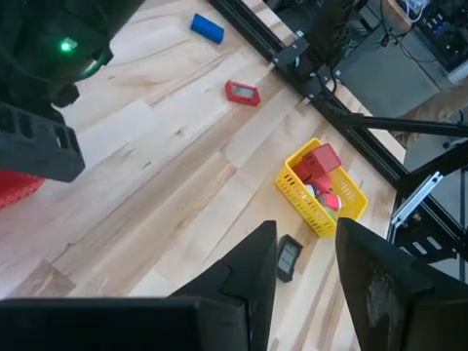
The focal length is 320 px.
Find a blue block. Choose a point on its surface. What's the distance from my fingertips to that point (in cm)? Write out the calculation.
Where the fingertips would meet: pixel (310, 233), depth ≈ 11.0 cm
Blue block: pixel (207, 27), depth ≈ 60.8 cm
Ahead = object depth − fingertip depth = 60.8 − 11.0 = 49.8 cm
Right of the fingertips ≈ -15.4 cm
Down from the fingertips ≈ -31.2 cm
Total distance = √(ahead² + right² + down²) = √(49.8² + (-15.4)² + (-31.2)²) = 60.8 cm
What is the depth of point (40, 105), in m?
0.211
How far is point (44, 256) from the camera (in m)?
0.308
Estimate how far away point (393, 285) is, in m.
0.064
